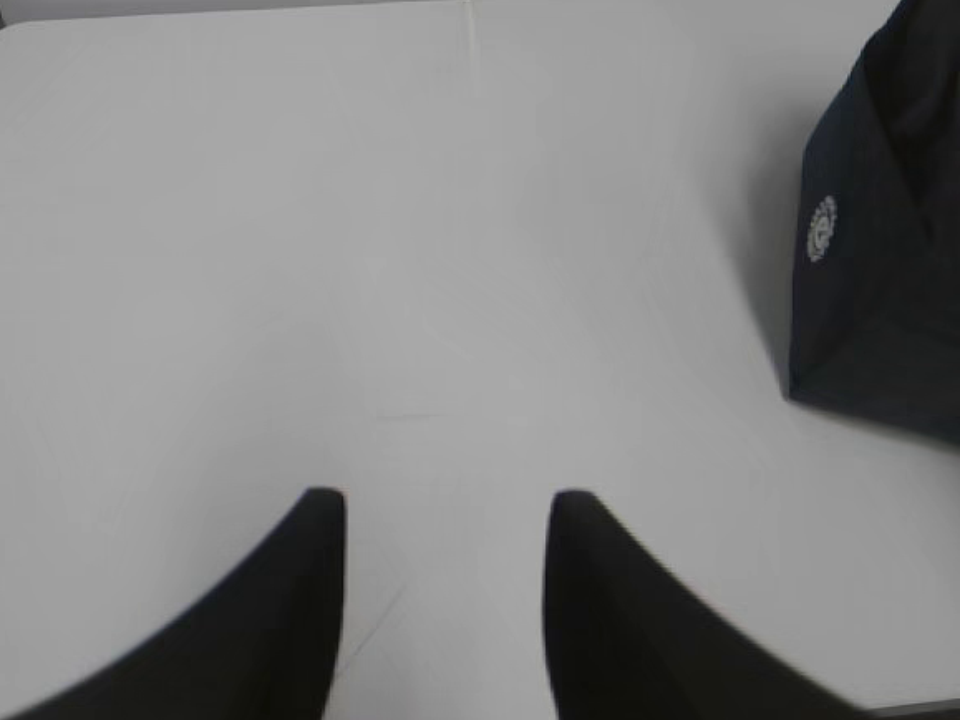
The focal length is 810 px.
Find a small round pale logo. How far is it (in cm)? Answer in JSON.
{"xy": [823, 229], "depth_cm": 41.8}
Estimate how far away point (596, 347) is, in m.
0.441
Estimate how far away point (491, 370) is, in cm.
43.1
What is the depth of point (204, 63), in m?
0.631
